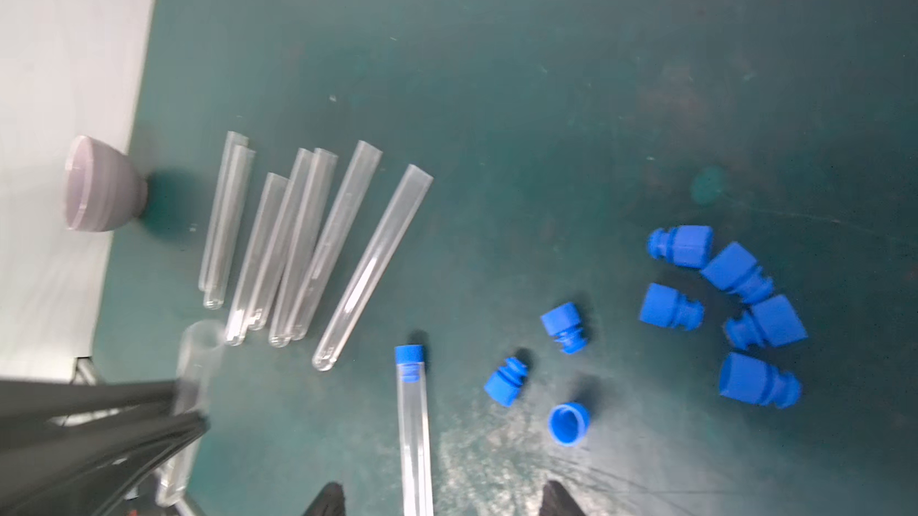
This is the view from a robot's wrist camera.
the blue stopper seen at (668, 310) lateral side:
Right.
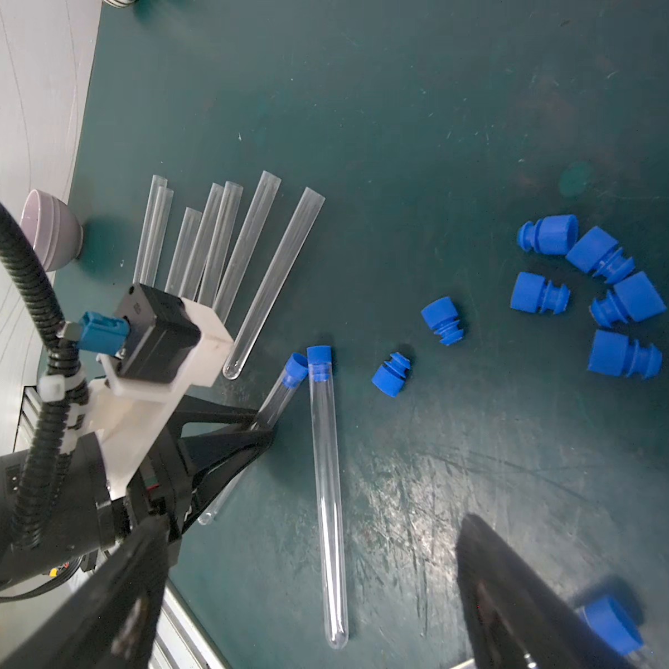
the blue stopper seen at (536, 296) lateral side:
Right.
